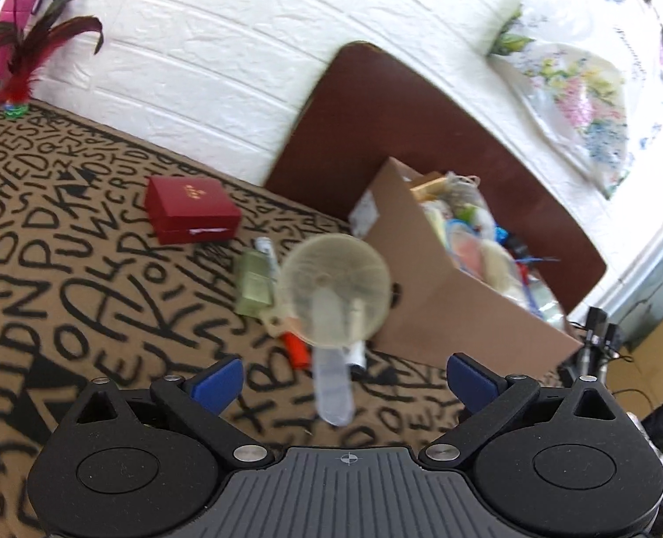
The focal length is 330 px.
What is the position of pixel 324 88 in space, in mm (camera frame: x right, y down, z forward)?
(-12, -240, 388)

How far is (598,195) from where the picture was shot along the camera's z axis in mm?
561

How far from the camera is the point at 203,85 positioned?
1.214 ft

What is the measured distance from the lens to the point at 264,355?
0.244 metres

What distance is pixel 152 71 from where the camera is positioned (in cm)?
34.0

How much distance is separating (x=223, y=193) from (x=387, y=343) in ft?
0.729

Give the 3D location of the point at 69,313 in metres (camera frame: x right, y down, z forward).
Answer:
(-0.178, 0.028, 0.167)

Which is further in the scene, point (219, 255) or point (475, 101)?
point (475, 101)

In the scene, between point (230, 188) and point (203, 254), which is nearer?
point (203, 254)

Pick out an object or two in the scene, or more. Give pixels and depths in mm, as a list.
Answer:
- red box (191, 208): 269 mm
- strainer (333, 289): 258 mm
- cloth (71, 267): 190 mm

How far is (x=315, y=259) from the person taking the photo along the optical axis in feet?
0.816

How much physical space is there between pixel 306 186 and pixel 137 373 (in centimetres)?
36.4

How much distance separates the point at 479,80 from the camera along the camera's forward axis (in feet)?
1.323

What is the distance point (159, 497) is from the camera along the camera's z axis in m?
0.042

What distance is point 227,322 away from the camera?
0.812ft

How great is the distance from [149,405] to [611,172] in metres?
0.746

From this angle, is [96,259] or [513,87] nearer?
[96,259]

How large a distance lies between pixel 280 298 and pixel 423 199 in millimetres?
259
